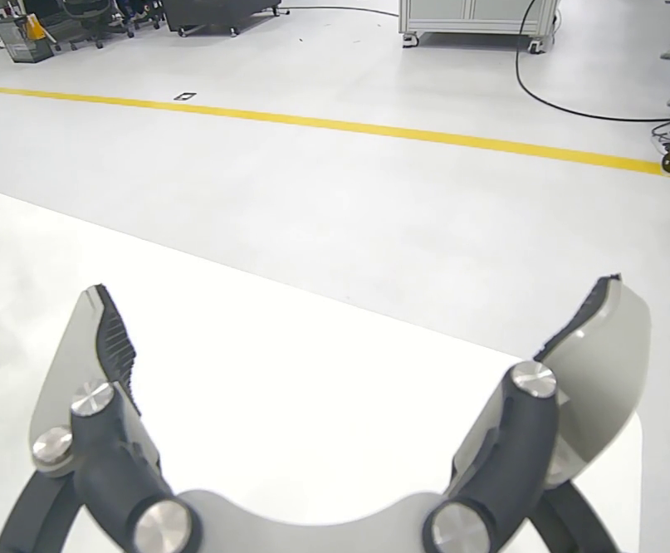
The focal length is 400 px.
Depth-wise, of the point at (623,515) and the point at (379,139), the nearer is the point at (623,515).
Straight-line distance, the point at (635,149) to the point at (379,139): 3.6 feet.
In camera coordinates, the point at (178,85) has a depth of 8.1 feet.
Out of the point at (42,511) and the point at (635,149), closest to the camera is the point at (42,511).
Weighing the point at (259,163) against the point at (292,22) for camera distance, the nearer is the point at (259,163).
